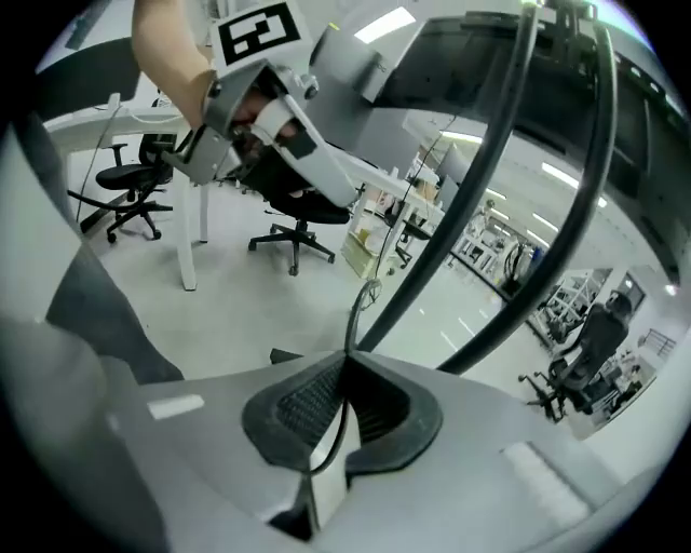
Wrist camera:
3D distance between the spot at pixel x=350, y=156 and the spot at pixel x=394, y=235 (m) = 0.637
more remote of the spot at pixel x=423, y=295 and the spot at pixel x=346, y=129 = spot at pixel x=423, y=295
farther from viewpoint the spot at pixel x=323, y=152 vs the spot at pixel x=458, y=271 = spot at pixel x=458, y=271
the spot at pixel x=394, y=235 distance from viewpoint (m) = 1.100
